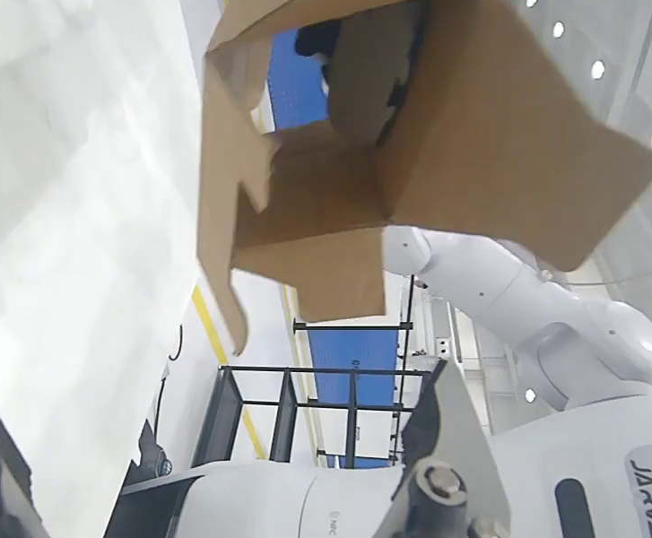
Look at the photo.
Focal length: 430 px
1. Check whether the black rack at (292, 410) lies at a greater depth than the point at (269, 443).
no
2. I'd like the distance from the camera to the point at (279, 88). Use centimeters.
298.7
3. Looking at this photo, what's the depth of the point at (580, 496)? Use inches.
14.9
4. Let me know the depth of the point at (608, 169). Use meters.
0.142
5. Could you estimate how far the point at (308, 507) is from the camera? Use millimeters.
478
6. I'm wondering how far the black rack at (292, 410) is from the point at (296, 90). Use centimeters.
202.8
